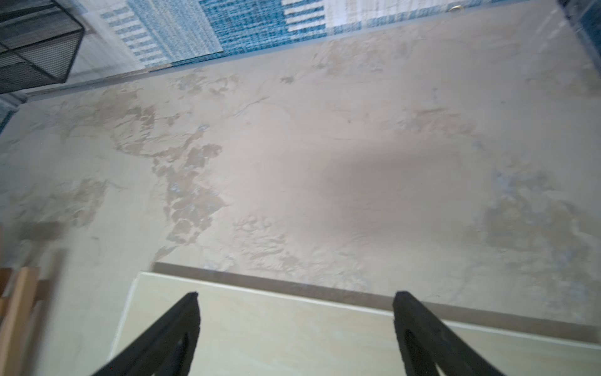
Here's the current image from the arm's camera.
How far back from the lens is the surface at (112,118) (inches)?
Looks like 16.9in.

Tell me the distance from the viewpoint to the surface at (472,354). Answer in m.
Depth: 0.061m.

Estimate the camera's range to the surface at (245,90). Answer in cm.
36.8cm, roughly.

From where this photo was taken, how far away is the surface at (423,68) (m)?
I'd say 0.299m.

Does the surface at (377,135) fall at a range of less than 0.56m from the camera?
yes

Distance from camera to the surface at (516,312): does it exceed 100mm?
yes

